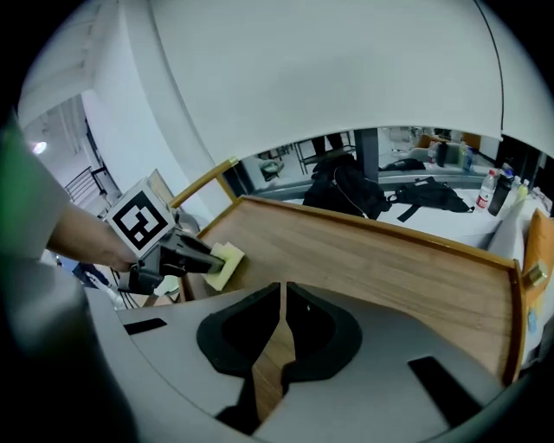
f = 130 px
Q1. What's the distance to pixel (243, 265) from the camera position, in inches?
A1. 8.9 in

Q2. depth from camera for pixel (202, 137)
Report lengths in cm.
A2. 65.6 cm

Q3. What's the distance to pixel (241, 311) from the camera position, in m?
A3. 0.061 m

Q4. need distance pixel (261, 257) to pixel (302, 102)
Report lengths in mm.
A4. 591 mm

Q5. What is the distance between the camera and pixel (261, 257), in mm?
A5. 225 mm

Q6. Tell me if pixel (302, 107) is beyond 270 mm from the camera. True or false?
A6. true

